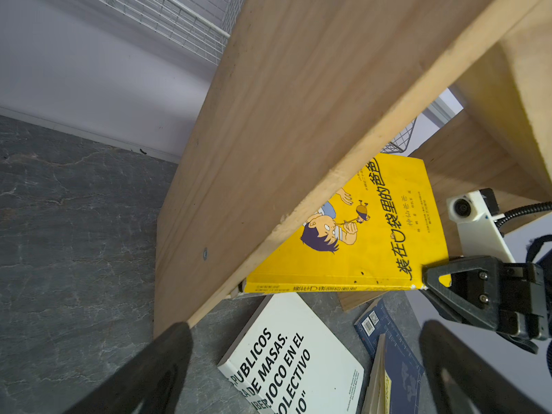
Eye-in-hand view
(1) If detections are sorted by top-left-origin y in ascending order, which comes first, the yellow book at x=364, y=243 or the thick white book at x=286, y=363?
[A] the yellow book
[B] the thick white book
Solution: [A]
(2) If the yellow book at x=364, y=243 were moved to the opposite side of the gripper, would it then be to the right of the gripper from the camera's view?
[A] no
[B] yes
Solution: [A]
